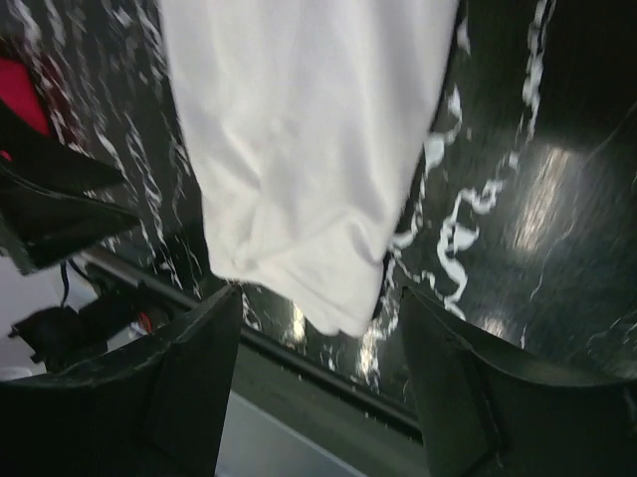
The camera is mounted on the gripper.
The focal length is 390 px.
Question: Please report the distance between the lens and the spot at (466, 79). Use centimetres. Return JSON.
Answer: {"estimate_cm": 21.1}

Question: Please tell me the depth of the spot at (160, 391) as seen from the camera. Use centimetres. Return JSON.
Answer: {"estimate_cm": 7.5}

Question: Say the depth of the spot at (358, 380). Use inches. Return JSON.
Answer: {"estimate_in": 15.5}

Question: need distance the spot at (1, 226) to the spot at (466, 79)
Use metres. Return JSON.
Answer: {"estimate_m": 0.297}

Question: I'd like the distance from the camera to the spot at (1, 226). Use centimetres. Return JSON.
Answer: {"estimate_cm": 24.7}

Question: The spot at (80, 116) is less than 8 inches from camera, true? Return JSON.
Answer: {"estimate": false}

